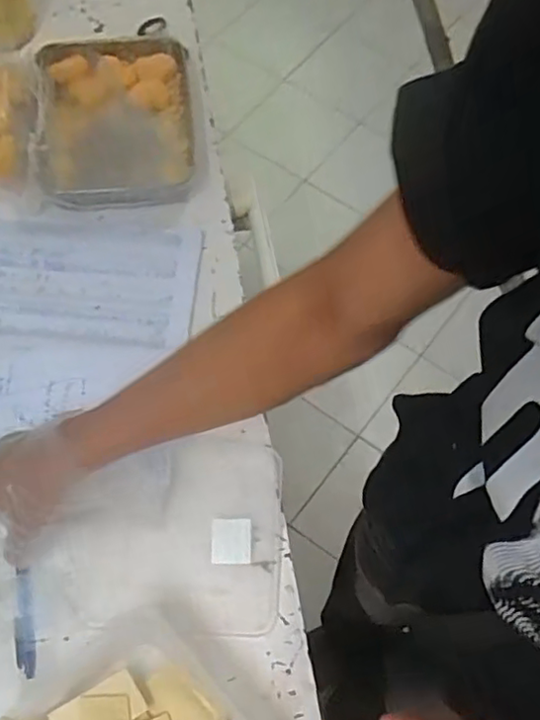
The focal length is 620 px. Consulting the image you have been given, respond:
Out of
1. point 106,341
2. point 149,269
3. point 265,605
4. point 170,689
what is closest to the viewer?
point 170,689

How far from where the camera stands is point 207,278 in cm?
78.9

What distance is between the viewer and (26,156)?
80.5 centimetres

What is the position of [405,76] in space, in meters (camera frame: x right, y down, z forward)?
(0.468, -0.942, 2.455)

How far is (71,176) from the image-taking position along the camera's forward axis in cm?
82.8

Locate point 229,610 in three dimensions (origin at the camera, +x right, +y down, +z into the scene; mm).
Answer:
(-40, 250, 571)

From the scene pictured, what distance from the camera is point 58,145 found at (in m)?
0.835

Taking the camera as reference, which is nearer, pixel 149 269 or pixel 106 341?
pixel 106 341

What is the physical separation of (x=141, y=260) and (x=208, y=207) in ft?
0.385

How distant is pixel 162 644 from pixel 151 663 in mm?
20

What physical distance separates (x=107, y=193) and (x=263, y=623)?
540mm

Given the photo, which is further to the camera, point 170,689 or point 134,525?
point 134,525

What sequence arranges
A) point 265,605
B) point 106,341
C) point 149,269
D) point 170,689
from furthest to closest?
point 149,269
point 106,341
point 265,605
point 170,689

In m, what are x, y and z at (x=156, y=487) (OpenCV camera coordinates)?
(-0.121, 0.140, 0.638)

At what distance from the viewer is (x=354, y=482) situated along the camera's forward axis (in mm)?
1447

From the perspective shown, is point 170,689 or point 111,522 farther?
point 111,522

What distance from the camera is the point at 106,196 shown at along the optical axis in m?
0.801

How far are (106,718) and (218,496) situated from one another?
241mm

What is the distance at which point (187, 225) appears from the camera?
2.681ft

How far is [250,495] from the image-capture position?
63.6 centimetres

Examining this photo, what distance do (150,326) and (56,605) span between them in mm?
328

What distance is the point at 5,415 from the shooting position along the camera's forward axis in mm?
641

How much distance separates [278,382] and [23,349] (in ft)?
1.179
